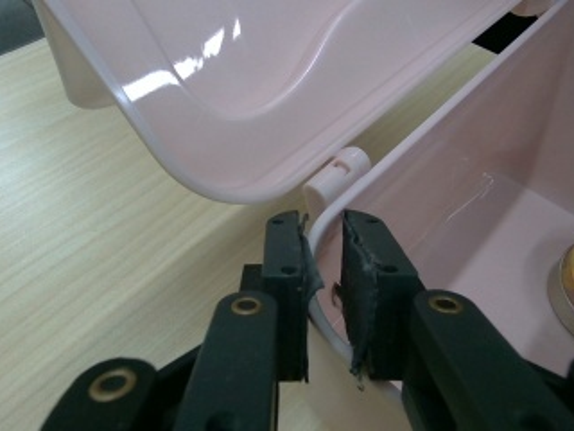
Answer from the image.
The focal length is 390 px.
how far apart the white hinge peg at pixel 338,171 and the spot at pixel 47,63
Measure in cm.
34.5

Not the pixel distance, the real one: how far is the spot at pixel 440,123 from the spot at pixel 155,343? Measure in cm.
17.5

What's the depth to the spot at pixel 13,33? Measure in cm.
141.5

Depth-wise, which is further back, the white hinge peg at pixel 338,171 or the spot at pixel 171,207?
spot at pixel 171,207

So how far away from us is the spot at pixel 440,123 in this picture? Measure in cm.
11.9

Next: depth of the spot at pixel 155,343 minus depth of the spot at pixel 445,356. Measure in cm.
15.1

